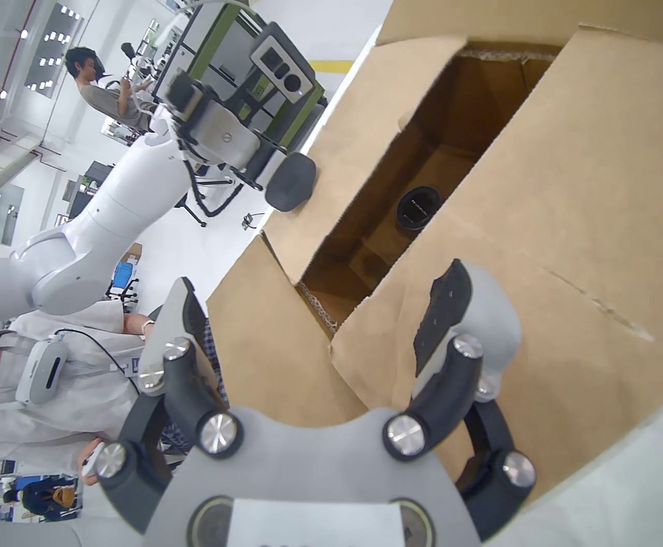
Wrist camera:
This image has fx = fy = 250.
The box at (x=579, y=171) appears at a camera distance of 10.2 cm.
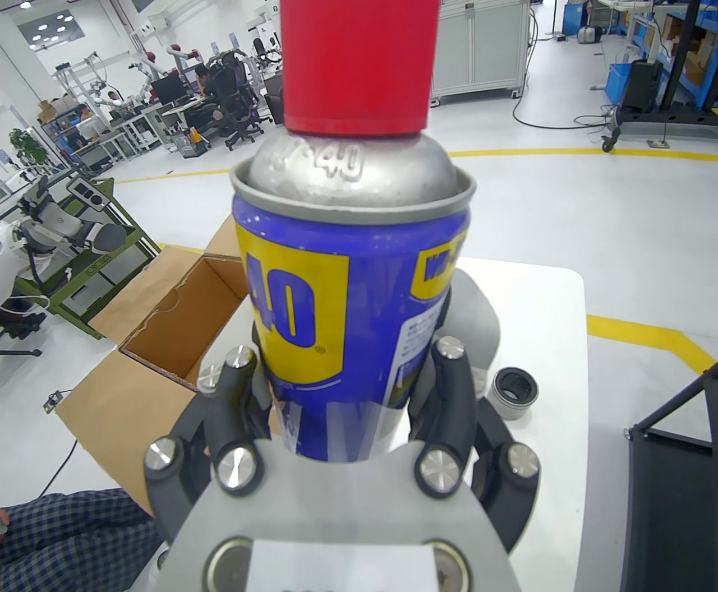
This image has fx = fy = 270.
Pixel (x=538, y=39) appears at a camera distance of 407.5 cm.
